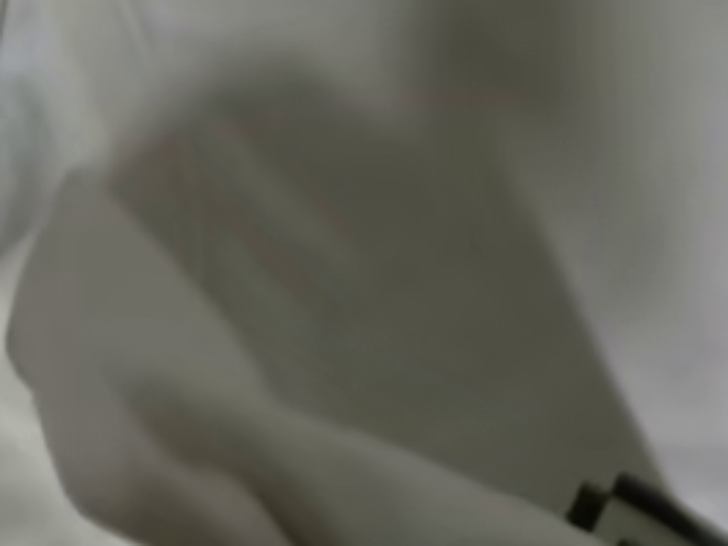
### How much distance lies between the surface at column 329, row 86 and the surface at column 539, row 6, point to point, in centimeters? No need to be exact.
approx. 5 cm

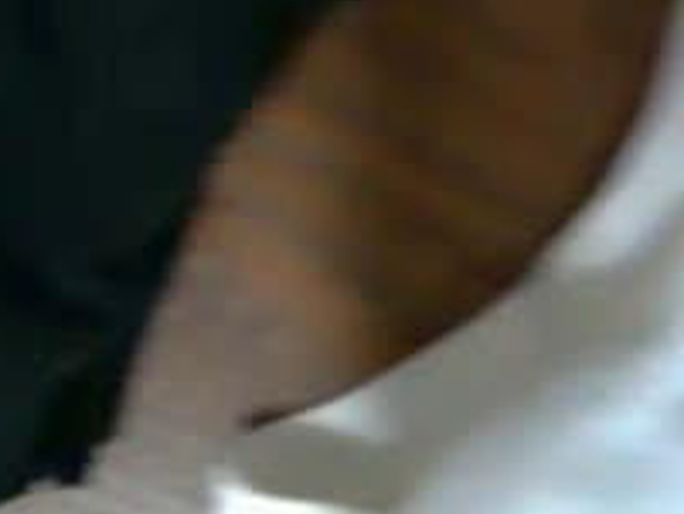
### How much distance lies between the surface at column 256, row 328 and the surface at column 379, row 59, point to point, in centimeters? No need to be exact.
approx. 5 cm

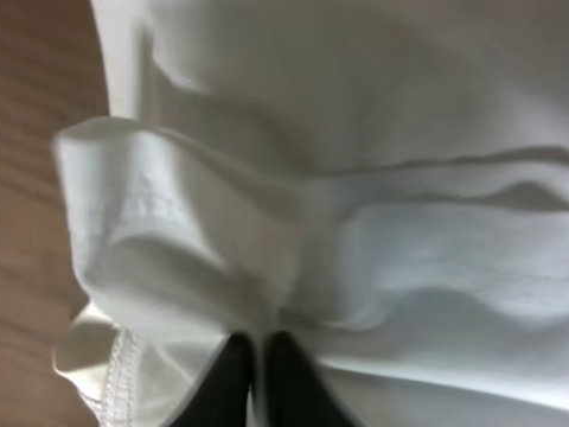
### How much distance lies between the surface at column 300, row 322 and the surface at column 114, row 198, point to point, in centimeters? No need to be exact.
approx. 6 cm

